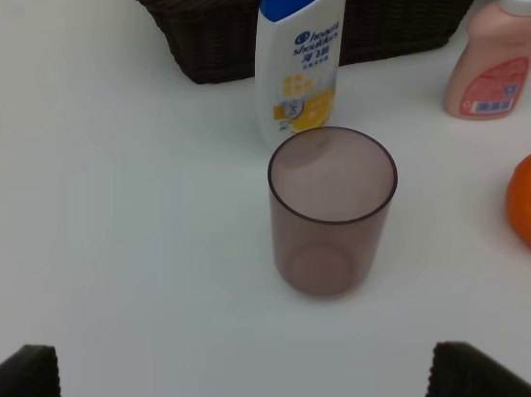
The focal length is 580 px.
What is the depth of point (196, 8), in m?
0.422
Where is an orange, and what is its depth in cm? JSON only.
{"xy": [521, 200], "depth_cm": 38.8}
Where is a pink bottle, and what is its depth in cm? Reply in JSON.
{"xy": [490, 66], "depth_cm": 43.4}
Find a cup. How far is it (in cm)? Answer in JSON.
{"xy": [332, 209], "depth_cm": 36.8}
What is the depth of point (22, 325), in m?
0.389
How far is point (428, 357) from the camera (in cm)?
36.2
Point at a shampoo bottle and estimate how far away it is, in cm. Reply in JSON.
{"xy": [300, 64], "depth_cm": 37.0}
